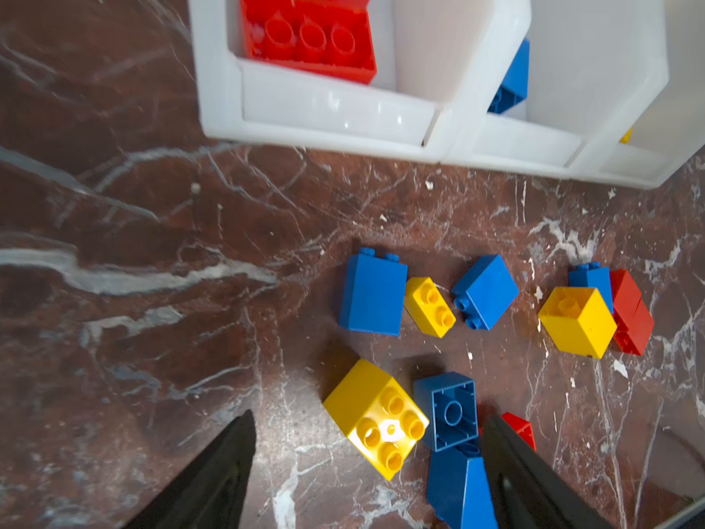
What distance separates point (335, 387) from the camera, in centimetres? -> 16.7 centimetres
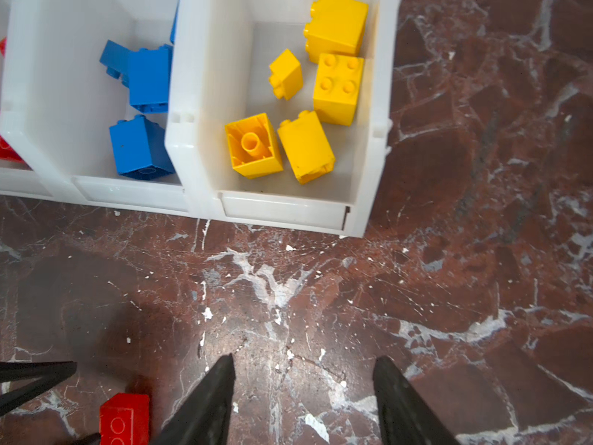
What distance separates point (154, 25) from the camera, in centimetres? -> 24.3 centimetres
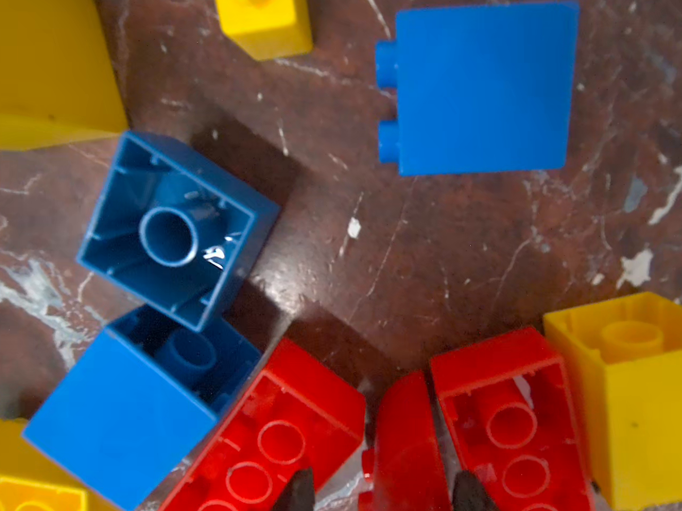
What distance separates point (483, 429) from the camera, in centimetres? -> 9.1 centimetres
